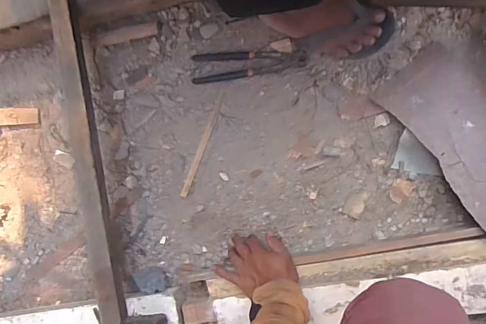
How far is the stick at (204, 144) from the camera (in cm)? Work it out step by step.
Endpoints: (222, 91), (183, 197)
Physical size ≈ 22.3 cm
Apparent size = √((222 − 183)² + (197 − 91)²) = 113 px
Focal length ≈ 380 px
Distance from the camera = focal length × physical size / apparent size = 380 × 22.3 / 113 = 75.0 cm
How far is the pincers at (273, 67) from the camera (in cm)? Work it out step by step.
Endpoints: (192, 79), (304, 64)
Physical size ≈ 21.8 cm
Apparent size = √((304 − 192)² + (79 − 64)²) = 113 px
Distance from the camera = focal length × physical size / apparent size = 380 × 21.8 / 113 = 73.3 cm
